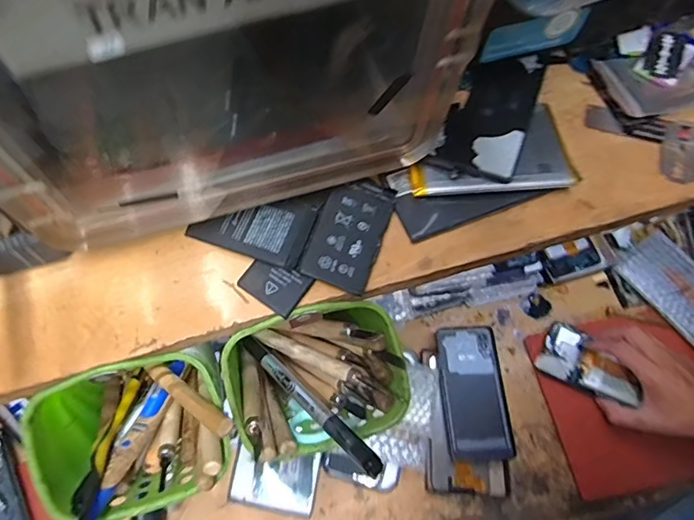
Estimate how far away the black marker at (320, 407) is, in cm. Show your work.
Opposite edges: (245, 338), (381, 473)
Actual size parallel to the image plane ≈ 11.7 cm
Apparent size = sqrt((381 - 245)^2 + (473 - 338)^2) = 192 px
Focal length ≈ 480 px
Distance = focal length * actual size / apparent size = 480 * 11.7 / 192 = 29.2 cm
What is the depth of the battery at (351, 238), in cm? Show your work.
Opposite edges: (370, 183), (328, 284)
Actual size parallel to the image plane ≈ 6.1 cm
Apparent size = sqrt((370 - 328)^2 + (284 - 183)^2) = 109 px
Distance = focal length * actual size / apparent size = 480 * 6.1 / 109 = 26.9 cm
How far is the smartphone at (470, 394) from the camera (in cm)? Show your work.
Opposite edges: (463, 327), (483, 462)
Actual size parallel to the image plane ≈ 17.2 cm
Apparent size = sqrt((483 - 463)^2 + (462 - 327)^2) = 136 px
Distance = focal length * actual size / apparent size = 480 * 17.2 / 136 = 60.7 cm
